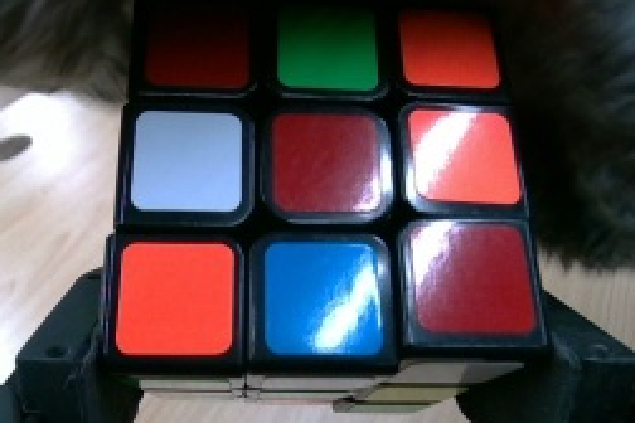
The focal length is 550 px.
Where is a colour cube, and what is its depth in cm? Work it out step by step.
Pixel: (321, 275)
Edges: (120, 194), (528, 209)
Apparent size = sqrt((528 - 120)**2 + (209 - 194)**2) = 408 px
True size ~ 5.8 cm
Depth = focal length * true size / apparent size = 550 * 5.8 / 408 = 7.8 cm
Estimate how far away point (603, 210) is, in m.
0.103
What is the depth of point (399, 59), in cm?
8.4
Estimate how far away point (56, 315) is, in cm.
8.4
